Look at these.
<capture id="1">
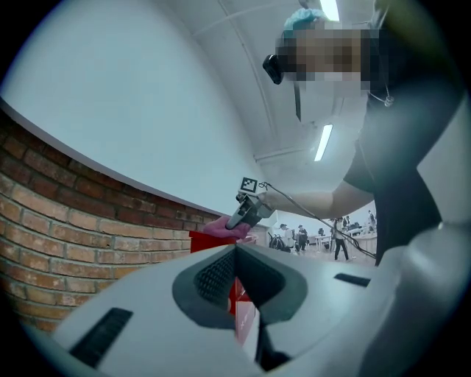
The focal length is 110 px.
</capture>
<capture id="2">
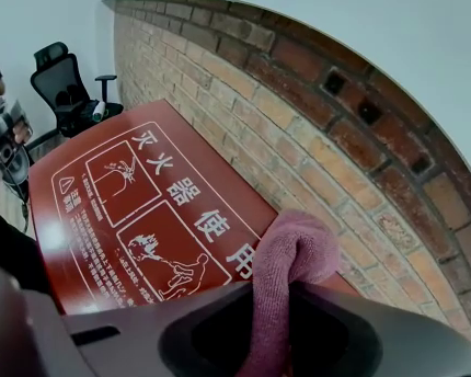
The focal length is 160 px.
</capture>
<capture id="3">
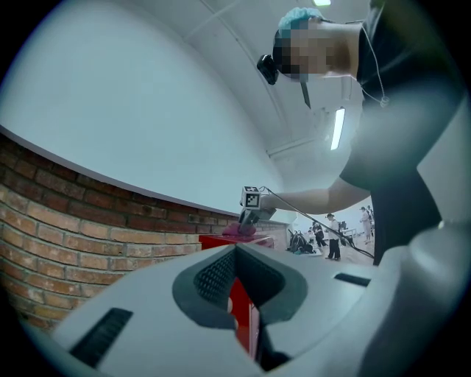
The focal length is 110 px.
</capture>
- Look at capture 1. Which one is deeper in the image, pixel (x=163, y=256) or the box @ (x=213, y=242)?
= pixel (x=163, y=256)
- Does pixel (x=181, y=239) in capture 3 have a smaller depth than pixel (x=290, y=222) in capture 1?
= yes
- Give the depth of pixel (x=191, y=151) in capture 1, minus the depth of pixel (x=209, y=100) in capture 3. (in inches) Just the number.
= -7.6
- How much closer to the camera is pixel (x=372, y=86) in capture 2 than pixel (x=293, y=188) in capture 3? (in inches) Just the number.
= 120.0
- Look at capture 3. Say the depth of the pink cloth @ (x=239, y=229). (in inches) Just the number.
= 17.6
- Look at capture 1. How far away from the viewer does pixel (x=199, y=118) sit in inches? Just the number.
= 27.0
